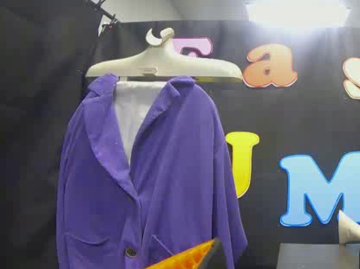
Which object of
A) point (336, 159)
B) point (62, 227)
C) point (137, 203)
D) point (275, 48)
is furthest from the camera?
point (275, 48)

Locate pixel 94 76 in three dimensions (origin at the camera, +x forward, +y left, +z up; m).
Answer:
(0.676, 0.220, 0.154)

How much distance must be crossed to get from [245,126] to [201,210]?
0.622 m

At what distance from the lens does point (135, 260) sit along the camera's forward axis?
0.467 meters

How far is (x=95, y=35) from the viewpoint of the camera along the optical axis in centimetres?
146.8

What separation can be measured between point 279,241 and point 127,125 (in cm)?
68.2

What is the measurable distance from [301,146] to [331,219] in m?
0.326

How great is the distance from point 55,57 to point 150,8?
199.0 centimetres

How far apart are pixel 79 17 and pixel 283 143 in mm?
1242

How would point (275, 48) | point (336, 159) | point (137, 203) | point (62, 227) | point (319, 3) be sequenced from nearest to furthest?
point (137, 203)
point (62, 227)
point (336, 159)
point (275, 48)
point (319, 3)

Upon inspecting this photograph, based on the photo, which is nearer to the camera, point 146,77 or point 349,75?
point 146,77

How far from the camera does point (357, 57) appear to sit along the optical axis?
101.8cm

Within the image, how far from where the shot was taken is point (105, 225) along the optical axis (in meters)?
0.519

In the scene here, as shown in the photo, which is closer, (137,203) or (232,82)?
(137,203)

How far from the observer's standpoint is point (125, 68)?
646 millimetres

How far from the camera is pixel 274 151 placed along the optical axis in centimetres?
98.0

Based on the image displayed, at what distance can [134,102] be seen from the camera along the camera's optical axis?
58.8 cm

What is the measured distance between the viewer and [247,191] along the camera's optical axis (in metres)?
0.958

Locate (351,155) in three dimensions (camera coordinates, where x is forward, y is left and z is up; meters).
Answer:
(0.886, -0.609, -0.094)

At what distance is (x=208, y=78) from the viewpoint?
1.895 feet

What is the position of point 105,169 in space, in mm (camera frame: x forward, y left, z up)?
(503, 139, -71)

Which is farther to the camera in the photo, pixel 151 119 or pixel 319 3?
pixel 319 3

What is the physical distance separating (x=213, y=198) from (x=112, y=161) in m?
0.201
